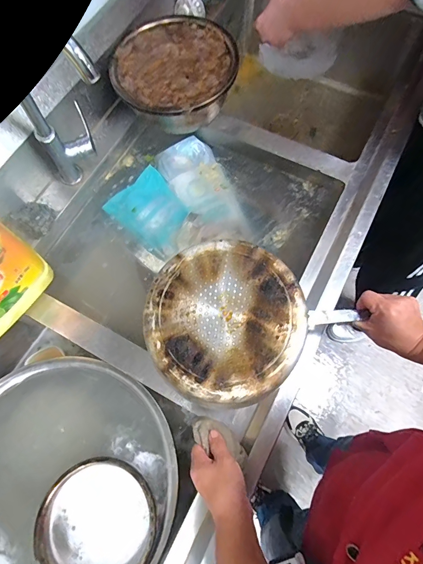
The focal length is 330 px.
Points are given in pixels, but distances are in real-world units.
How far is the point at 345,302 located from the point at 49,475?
124.9cm

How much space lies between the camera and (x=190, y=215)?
771 millimetres

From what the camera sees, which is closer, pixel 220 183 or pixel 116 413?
pixel 116 413

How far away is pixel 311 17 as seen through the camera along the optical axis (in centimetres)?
59.6

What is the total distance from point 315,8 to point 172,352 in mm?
639

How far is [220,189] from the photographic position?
79.6 cm

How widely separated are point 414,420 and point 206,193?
1.230m

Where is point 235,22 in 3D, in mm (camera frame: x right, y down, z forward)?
(82, -876, 1112)

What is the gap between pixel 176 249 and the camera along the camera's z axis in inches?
30.66

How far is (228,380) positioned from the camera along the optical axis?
1.239 feet

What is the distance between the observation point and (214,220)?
80.8cm

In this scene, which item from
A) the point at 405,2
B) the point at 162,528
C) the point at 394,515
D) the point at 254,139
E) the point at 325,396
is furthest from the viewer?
the point at 325,396

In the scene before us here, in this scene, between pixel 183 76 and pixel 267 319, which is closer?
pixel 267 319

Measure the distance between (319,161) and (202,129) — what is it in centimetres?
29.8

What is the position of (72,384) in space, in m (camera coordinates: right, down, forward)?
(-0.298, 0.219, 0.700)

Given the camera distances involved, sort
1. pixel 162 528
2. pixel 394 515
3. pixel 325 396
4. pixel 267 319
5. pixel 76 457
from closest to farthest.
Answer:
1. pixel 394 515
2. pixel 267 319
3. pixel 162 528
4. pixel 76 457
5. pixel 325 396

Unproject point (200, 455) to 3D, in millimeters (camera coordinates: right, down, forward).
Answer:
(-16, 245, 462)

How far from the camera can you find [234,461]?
436 mm

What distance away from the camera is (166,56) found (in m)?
0.706

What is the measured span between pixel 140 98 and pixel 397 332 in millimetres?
645

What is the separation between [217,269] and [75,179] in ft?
1.618

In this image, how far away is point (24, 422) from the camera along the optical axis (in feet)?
2.244

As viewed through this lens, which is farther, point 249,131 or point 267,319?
point 249,131
